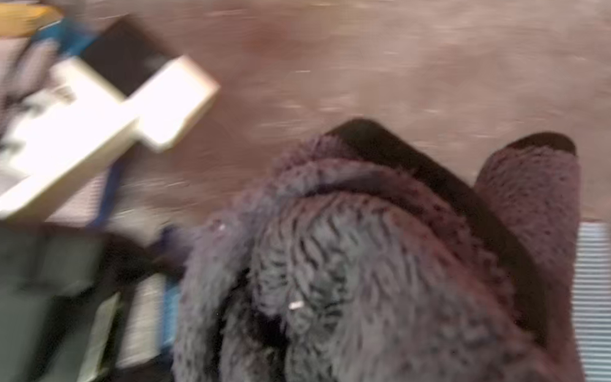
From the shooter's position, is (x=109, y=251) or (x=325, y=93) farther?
(x=325, y=93)

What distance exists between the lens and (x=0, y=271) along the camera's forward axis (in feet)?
0.48

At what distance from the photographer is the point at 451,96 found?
0.27 metres

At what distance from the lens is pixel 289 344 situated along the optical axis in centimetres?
8.4

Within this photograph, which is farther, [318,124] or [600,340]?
[318,124]

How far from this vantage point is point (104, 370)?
7.00 inches

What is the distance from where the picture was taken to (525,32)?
26.7 centimetres

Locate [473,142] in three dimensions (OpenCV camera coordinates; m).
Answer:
(0.113, -0.031, 0.260)

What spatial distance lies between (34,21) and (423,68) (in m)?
0.35

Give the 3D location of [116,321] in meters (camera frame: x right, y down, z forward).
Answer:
(-0.069, 0.046, 0.179)

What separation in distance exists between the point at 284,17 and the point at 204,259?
292 mm

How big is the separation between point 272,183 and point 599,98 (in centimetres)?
25.5

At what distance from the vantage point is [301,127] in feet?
1.01

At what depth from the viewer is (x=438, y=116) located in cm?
27.3

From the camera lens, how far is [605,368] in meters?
0.20

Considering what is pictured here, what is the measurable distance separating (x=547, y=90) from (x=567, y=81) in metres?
0.01

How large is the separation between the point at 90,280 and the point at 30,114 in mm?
92

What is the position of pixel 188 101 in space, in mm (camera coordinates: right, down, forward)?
(-49, -37, 195)

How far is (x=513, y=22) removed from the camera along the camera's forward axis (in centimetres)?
27.3

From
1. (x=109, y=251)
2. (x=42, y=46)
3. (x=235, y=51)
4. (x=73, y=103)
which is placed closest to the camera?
(x=109, y=251)

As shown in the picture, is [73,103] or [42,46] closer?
[73,103]

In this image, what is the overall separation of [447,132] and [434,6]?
0.330 ft

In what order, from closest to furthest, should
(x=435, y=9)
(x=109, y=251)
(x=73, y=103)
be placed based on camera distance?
(x=109, y=251) < (x=73, y=103) < (x=435, y=9)
